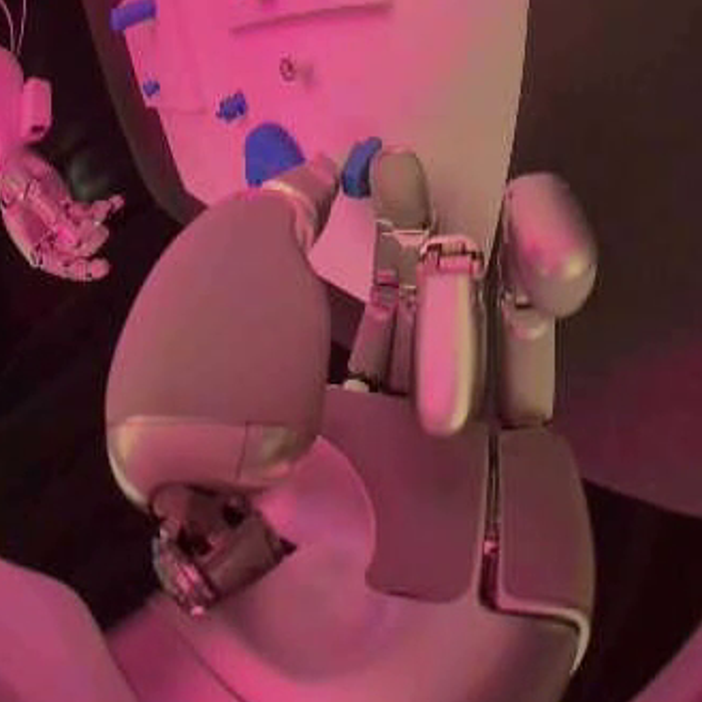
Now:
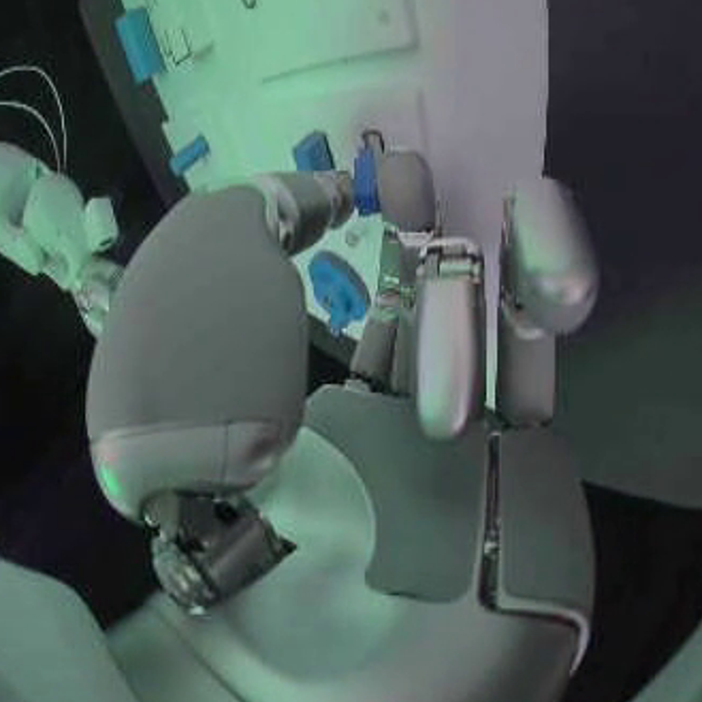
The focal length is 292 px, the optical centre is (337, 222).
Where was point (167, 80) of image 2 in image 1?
out of view
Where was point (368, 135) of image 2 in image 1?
out of view
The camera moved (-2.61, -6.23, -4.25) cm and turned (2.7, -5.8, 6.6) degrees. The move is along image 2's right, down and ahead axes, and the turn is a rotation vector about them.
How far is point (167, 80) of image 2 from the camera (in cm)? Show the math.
Match in image 1: out of view, so can't triangulate
Depth by eye ≈ 27.6 cm
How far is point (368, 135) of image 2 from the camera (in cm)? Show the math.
Match in image 1: out of view, so can't triangulate
Depth by eye ≈ 14.0 cm
